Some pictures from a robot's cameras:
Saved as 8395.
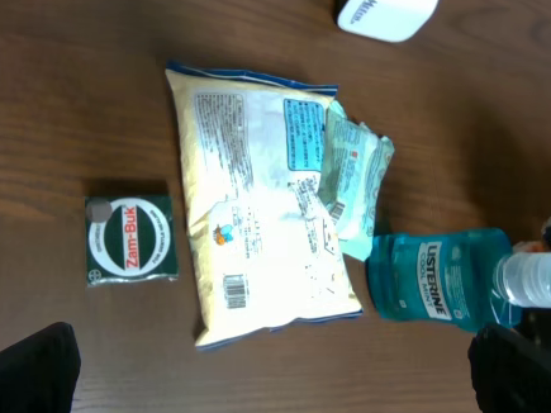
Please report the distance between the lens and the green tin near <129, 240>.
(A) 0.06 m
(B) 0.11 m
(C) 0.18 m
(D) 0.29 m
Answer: D
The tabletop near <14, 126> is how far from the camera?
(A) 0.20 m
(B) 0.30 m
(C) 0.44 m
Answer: B
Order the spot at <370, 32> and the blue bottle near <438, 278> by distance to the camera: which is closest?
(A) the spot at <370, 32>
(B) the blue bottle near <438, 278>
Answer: B
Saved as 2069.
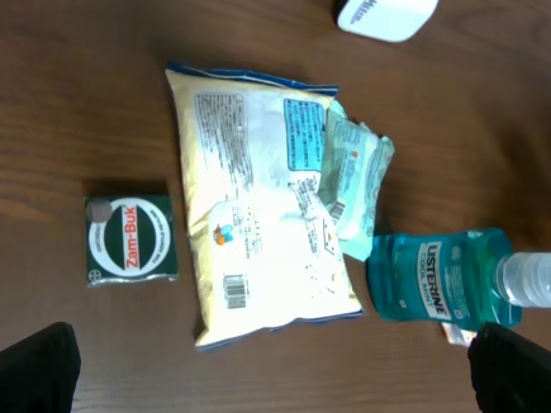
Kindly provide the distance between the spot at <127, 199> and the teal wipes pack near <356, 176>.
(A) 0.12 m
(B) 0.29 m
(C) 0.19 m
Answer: C
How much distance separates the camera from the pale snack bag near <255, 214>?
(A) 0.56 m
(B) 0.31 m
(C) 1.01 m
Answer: B
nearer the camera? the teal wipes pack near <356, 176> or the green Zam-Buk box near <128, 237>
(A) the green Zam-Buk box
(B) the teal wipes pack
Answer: A
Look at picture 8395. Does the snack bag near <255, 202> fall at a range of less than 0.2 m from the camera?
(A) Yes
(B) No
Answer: B
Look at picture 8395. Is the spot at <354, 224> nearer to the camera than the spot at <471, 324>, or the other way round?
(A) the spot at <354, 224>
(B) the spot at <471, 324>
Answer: B
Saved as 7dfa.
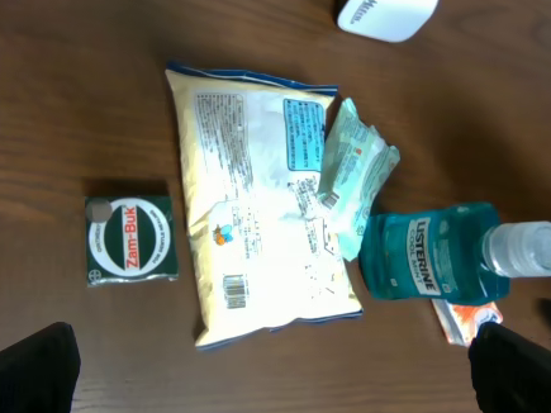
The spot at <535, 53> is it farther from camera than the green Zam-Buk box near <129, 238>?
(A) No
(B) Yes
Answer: B
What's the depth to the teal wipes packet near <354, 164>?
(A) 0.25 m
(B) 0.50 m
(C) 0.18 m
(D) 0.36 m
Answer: D
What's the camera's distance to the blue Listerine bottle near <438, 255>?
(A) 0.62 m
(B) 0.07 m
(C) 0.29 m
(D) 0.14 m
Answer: C
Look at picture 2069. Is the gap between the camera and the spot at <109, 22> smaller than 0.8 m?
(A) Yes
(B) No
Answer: A
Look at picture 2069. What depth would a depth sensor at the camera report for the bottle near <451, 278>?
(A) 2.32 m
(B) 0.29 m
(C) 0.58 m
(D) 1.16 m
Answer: B
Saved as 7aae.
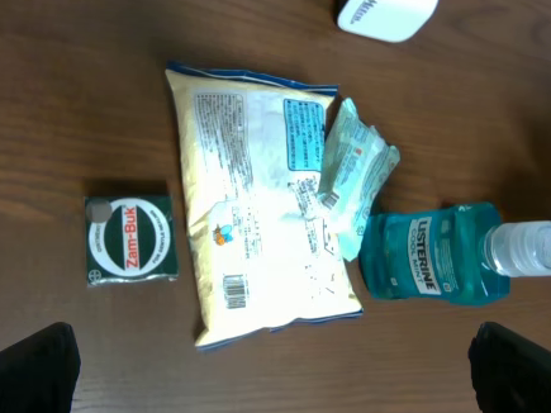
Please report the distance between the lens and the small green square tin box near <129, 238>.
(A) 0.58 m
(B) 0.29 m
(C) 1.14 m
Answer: B
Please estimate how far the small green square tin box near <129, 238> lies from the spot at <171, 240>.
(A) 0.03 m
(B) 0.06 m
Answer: A
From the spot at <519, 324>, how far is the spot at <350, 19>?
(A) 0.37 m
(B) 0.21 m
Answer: A
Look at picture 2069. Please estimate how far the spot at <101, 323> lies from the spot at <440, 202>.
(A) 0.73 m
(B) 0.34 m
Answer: B
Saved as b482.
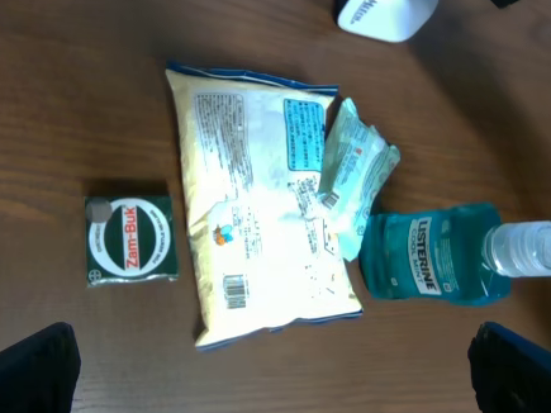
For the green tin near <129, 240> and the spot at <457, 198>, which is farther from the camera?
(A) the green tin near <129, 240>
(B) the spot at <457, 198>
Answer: B
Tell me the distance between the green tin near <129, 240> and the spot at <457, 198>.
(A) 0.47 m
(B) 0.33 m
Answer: B
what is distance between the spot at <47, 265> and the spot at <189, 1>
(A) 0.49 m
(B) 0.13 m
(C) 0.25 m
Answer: C
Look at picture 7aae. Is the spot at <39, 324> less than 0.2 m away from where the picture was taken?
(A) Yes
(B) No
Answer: B
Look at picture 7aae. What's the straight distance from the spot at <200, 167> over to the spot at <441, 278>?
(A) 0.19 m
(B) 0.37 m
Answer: A
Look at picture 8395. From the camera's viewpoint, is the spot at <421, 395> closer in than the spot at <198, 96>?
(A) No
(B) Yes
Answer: A
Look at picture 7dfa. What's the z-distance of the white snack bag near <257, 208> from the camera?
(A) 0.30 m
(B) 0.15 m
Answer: A
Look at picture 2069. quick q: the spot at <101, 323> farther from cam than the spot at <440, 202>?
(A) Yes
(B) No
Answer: B
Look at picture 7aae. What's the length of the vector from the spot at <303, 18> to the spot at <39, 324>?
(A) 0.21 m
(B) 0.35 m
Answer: B
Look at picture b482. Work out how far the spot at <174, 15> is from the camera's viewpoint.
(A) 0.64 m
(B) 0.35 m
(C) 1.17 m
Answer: B
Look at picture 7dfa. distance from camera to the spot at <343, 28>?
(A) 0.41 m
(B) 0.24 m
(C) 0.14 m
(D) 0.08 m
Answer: A
